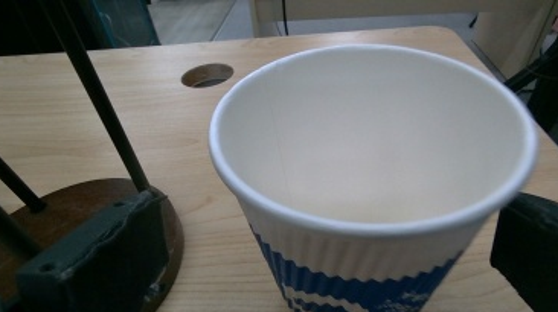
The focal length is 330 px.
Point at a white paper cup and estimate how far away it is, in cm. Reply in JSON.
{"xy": [374, 140], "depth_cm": 12.8}
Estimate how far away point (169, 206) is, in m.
0.18
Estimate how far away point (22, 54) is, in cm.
110.1
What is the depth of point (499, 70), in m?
1.65
